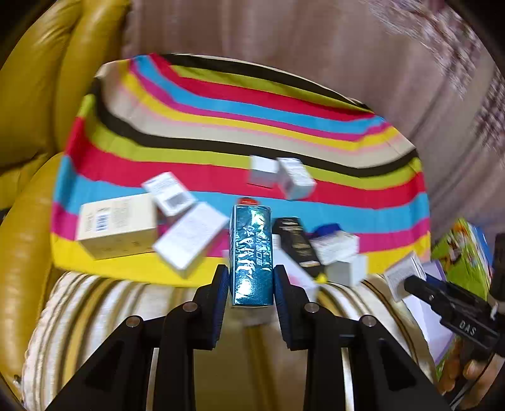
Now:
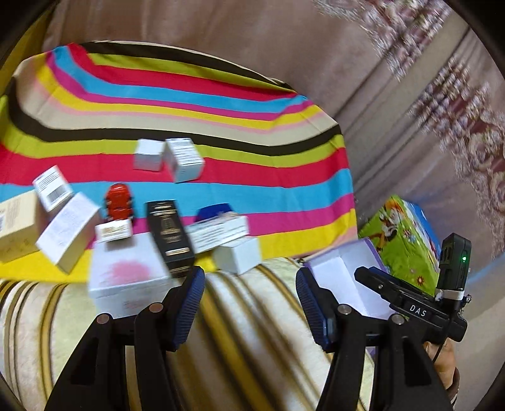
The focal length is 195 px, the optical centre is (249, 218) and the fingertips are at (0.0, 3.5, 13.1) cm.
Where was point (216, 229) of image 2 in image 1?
[337, 246]
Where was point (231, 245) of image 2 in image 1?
[349, 261]
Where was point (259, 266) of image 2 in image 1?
[364, 281]
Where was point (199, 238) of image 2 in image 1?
[325, 254]
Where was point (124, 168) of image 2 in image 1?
[237, 181]
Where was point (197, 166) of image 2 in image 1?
[310, 186]
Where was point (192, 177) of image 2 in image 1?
[303, 196]
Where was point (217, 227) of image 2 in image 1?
[338, 245]
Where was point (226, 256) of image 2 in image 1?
[342, 271]
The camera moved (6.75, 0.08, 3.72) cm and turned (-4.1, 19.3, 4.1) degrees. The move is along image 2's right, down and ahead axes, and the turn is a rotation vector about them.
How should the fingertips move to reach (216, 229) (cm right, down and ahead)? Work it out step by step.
In image 1: (337, 246)
Lens distortion: too large to triangulate
Depth by eye ≈ 21.3 cm
Right of the camera = (x - centre x) × depth / focal length = (216 - 249) × 21.3 / 195 = -3.6 cm
Down from the camera = (y - centre y) × depth / focal length = (229 - 218) × 21.3 / 195 = 1.2 cm
From the fingertips = (right, down, depth) - fingertips = (-3.6, 1.2, 21.3) - (0.0, 3.5, 13.1) = (-3.6, -2.3, 8.2) cm
If I closed now, would that point be between the fingertips? no
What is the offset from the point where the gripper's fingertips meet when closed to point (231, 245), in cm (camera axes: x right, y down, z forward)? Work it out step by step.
In image 1: (349, 261)
Lens distortion: too large to triangulate
Depth by eye ≈ 20.8 cm
Right of the camera = (x - centre x) × depth / focal length = (231 - 249) × 20.8 / 195 = -1.9 cm
Down from the camera = (y - centre y) × depth / focal length = (245 - 218) × 20.8 / 195 = 2.9 cm
From the fingertips = (right, down, depth) - fingertips = (-1.9, 2.9, 20.8) - (0.0, 3.5, 13.1) = (-1.9, -0.6, 7.7) cm
If I closed now, would that point be between the fingertips? no
